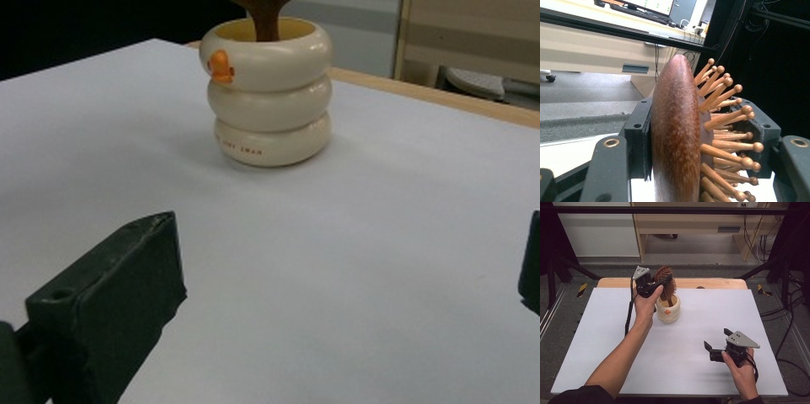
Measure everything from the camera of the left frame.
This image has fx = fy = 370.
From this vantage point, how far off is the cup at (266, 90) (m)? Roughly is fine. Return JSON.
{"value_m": 0.26}
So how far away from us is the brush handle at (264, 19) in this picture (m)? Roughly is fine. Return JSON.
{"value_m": 0.27}
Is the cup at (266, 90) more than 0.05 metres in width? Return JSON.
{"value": true}
